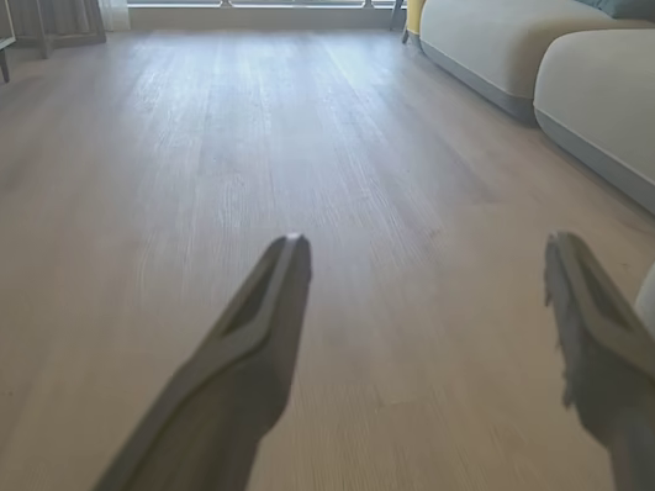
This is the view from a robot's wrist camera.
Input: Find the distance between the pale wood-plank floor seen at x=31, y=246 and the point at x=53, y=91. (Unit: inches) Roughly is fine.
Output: In the real scene, the pale wood-plank floor seen at x=31, y=246 and the point at x=53, y=91 are separated by 47 inches, point to point.
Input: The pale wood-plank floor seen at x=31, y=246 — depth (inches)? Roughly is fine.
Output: The z-distance from the camera to the pale wood-plank floor seen at x=31, y=246 is 52 inches.
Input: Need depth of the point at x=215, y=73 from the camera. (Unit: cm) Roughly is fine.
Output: The depth of the point at x=215, y=73 is 253 centimetres.
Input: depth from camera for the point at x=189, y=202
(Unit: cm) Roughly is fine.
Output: The point at x=189, y=202 lies at roughly 146 centimetres from the camera.
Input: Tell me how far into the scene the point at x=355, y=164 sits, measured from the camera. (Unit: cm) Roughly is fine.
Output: Seen from the camera, the point at x=355, y=164 lies at a depth of 163 centimetres.
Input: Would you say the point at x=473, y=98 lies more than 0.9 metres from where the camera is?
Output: yes
